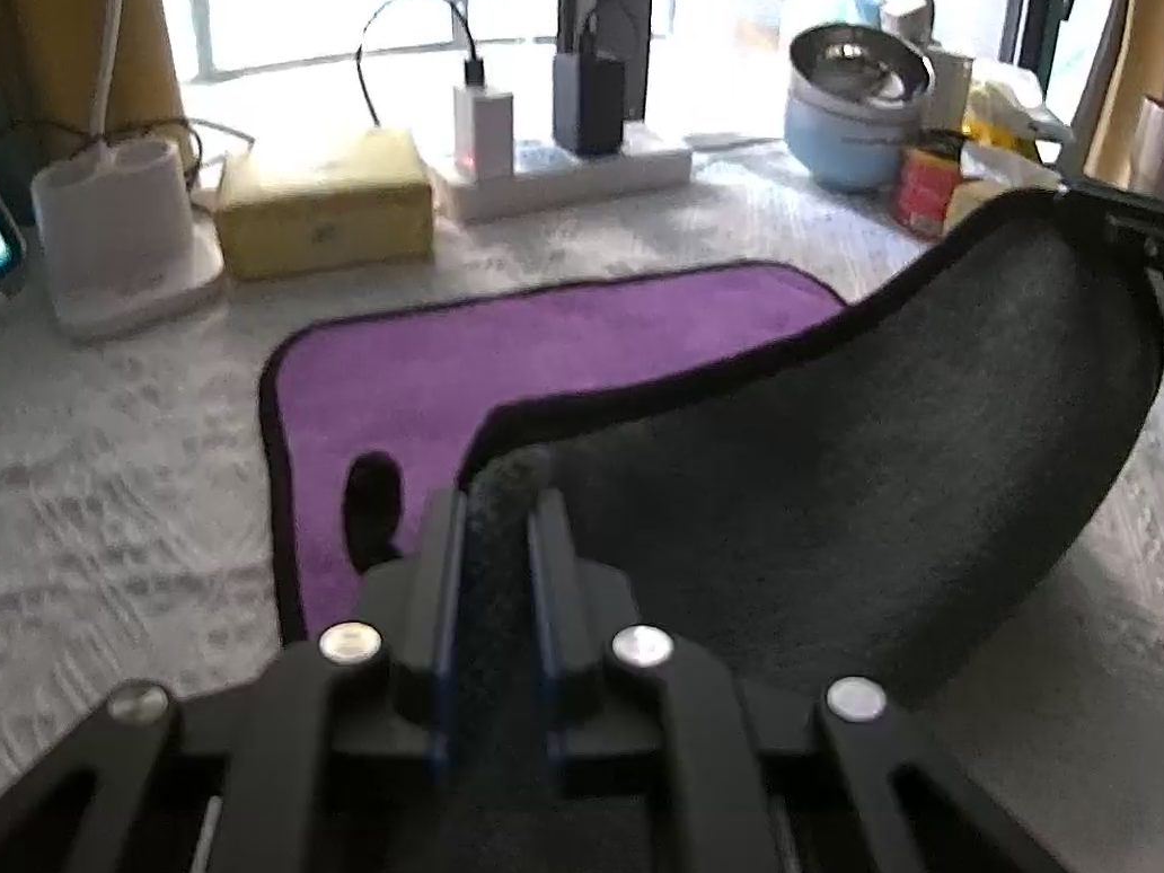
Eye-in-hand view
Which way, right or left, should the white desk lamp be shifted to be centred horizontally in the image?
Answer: right
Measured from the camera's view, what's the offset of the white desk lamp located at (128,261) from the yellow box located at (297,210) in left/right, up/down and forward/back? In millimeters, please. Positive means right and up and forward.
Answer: (-103, -24, -1)
